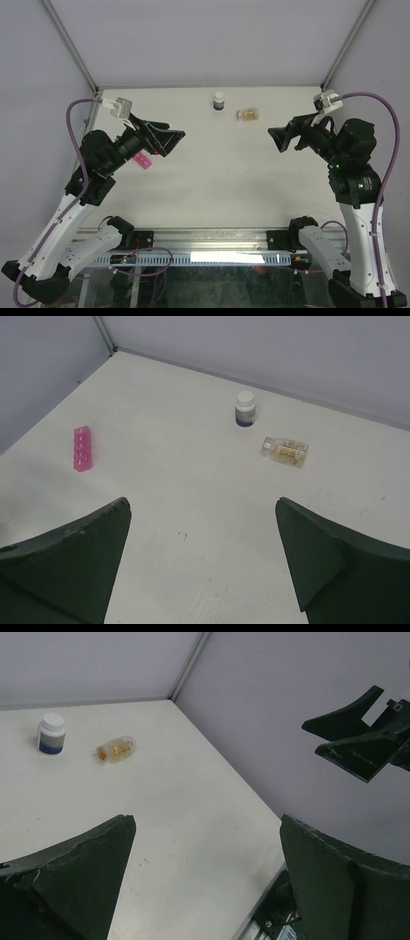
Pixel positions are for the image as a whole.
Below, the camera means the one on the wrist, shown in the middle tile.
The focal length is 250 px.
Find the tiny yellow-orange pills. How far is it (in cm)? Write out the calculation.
Location: (287, 451)
Endpoints: (263, 445), (305, 456)
Size in the image = sqrt((305 - 263)^2 + (456 - 445)^2) = 43 px
Real size ≈ 9.7 cm
Depth = focal length * real size / size in the image = 250 * 9.7 / 43 = 56.4 cm
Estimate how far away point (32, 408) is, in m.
0.818
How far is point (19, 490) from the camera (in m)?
0.638
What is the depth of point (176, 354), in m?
0.825
